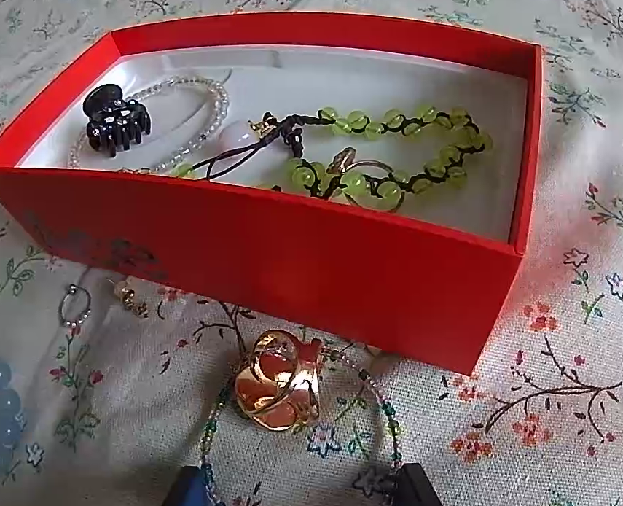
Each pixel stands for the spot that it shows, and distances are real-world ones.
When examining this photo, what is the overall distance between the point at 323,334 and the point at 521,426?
6.5 cm

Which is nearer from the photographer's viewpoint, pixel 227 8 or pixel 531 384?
pixel 531 384

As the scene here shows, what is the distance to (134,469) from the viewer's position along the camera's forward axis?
11.3 cm

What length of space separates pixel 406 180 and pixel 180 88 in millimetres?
108

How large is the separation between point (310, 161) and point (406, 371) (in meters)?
0.066

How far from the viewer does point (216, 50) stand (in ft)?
0.549

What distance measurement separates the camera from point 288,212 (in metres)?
0.092

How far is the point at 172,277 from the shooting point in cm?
14.5

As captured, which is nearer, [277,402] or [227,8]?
[277,402]

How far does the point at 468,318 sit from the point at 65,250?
151 mm

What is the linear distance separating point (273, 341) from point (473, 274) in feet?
0.204

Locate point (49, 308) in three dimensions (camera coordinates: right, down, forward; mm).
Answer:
(-108, 17, 162)

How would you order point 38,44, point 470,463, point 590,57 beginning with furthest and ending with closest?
point 38,44, point 590,57, point 470,463

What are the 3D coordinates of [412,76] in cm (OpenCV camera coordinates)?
(3.3, -6.0, 13.9)

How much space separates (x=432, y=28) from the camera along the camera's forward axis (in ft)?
0.437

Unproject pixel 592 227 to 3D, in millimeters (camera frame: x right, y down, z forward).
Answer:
(106, -15, 148)

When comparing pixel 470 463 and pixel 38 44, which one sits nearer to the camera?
pixel 470 463

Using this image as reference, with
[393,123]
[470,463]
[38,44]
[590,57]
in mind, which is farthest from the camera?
[38,44]

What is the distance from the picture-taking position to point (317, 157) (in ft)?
0.419

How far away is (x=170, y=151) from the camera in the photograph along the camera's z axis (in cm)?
14.3

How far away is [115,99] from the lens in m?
0.148

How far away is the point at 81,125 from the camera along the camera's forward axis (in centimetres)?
16.8

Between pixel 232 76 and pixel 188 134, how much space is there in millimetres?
34
